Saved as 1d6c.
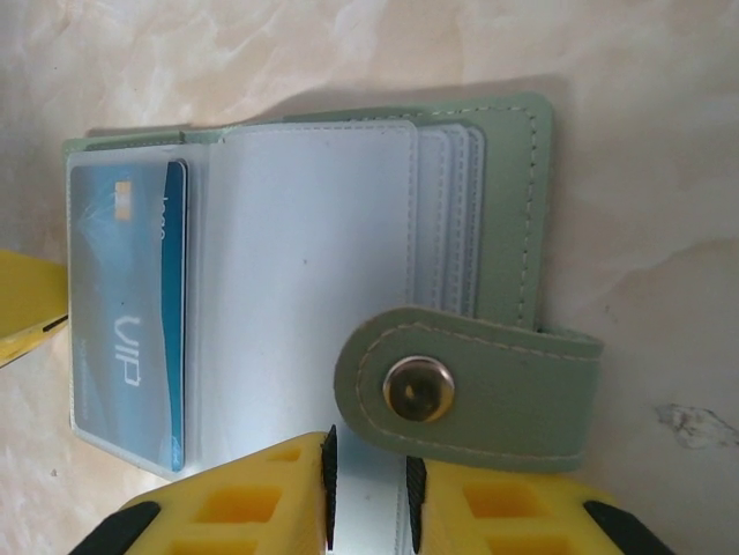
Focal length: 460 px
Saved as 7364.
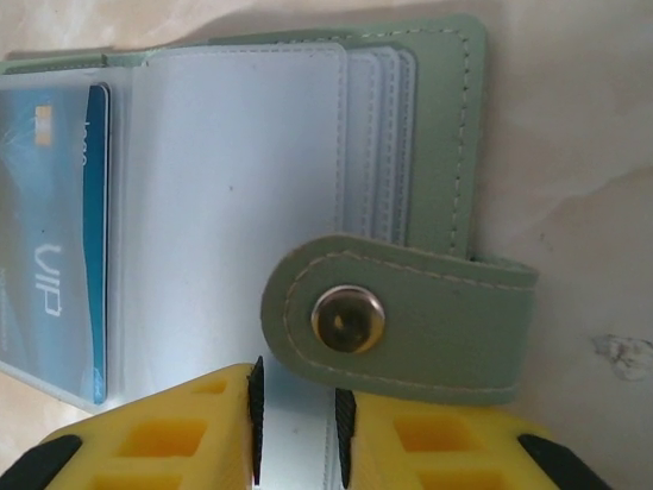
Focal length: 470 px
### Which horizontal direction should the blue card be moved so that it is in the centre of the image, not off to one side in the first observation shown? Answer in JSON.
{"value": "right"}

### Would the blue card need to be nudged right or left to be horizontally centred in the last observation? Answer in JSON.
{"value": "right"}

